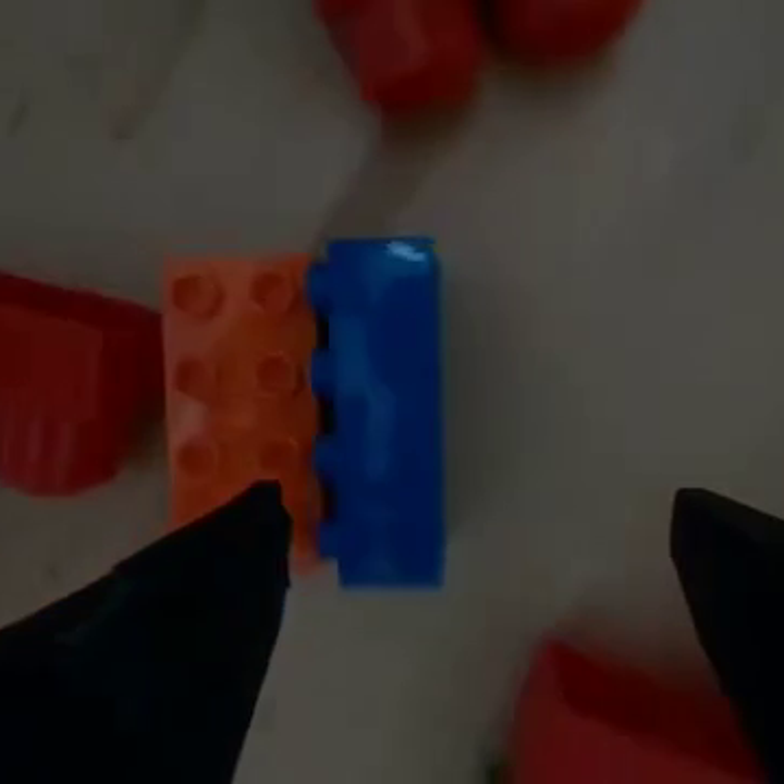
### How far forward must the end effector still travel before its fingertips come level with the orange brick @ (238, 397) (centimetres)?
2.6

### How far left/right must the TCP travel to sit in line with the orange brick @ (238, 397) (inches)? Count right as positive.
-1.7

